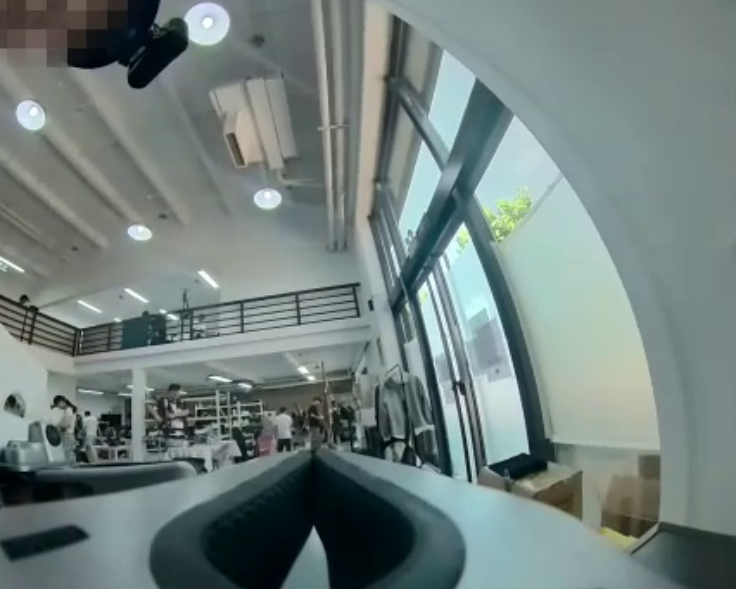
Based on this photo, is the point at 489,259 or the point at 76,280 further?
the point at 76,280

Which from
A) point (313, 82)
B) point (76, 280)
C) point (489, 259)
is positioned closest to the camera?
point (489, 259)

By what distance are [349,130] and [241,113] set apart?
64.31 inches

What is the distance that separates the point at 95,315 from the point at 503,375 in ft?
26.831

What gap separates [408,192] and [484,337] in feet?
6.757

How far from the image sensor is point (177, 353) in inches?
175.16

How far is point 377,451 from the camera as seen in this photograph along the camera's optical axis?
11.112 ft

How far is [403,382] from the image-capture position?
2.993m

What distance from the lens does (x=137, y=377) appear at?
4039 millimetres

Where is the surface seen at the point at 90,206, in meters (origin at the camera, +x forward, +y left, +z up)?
(3.583, 5.783, 2.157)

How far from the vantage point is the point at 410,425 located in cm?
279.0

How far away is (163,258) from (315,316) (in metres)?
3.946

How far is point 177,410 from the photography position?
9.426ft

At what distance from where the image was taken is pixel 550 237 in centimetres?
127.6

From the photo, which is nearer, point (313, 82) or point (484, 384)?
point (484, 384)

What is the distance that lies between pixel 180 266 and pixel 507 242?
20.470ft

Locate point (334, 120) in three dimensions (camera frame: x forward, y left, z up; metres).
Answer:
(3.437, 0.393, 2.531)

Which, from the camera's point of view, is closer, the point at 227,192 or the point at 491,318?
the point at 491,318

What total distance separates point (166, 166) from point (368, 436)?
20.302 ft

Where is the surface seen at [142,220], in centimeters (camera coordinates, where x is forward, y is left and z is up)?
(458.8, 509.3, 190.6)

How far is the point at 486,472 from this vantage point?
1.153 meters

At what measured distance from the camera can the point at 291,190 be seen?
5140mm

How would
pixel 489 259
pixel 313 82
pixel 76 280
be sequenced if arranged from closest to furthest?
1. pixel 489 259
2. pixel 313 82
3. pixel 76 280
